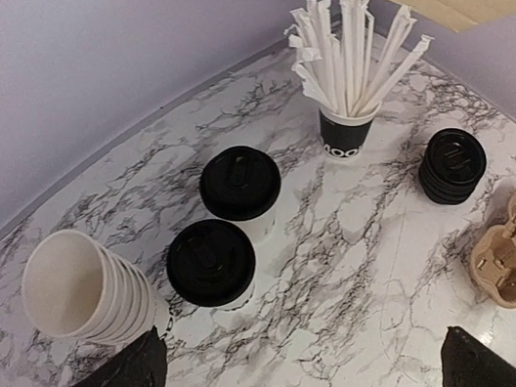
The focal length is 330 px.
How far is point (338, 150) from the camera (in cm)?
47.5
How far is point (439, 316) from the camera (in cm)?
37.5
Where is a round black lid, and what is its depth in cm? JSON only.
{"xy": [455, 154], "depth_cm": 43.2}
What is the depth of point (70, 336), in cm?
18.5
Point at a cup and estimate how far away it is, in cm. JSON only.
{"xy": [343, 133], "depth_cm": 43.7}
